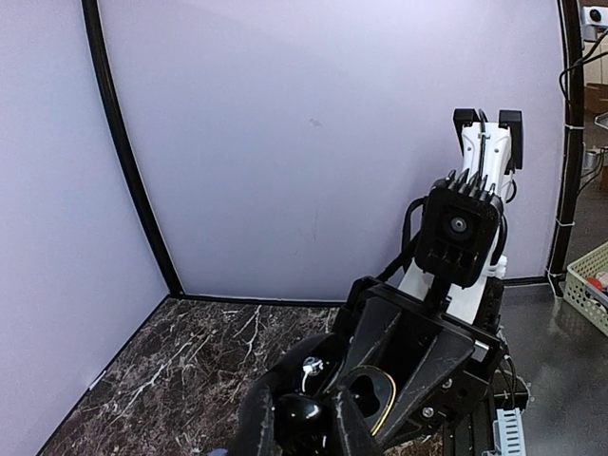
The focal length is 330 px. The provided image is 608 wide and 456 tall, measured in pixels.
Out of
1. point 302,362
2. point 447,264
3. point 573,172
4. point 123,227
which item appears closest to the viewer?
point 302,362

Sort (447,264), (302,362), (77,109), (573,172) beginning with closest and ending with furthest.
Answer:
1. (302,362)
2. (447,264)
3. (573,172)
4. (77,109)

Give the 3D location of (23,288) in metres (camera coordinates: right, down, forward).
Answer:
(-0.544, 0.118, 0.484)

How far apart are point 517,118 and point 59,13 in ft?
3.059

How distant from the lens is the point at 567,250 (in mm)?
553

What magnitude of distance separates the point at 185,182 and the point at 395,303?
70.1 centimetres

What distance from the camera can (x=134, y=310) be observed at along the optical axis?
78.2cm

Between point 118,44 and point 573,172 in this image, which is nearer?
point 573,172

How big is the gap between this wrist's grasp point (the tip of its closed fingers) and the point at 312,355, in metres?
0.024

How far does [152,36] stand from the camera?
605 millimetres

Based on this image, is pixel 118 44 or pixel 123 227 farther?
pixel 123 227

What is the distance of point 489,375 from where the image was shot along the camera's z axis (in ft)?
0.485

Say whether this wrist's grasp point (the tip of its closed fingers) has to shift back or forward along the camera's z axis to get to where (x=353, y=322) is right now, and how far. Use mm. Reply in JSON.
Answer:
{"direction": "forward", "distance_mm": 90}

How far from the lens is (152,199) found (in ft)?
2.712

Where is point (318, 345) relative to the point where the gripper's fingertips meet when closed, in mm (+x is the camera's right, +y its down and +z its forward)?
(6, -10, 25)

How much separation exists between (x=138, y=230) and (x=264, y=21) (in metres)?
0.619

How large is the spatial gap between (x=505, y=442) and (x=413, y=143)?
533mm

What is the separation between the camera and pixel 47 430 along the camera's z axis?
459 mm

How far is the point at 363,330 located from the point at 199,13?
0.684 m

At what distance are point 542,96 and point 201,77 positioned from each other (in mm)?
686

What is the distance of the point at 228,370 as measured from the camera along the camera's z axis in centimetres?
59.5

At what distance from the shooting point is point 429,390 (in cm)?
12.0

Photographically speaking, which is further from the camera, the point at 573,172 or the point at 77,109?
the point at 77,109

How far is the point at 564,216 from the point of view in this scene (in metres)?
0.515

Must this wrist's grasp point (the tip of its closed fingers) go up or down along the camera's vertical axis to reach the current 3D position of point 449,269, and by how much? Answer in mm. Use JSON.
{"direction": "up", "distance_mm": 34}

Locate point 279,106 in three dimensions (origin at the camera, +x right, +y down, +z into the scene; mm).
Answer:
(-32, -241, 614)

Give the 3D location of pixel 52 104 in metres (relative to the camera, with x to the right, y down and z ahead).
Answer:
(-0.543, -0.279, 0.548)
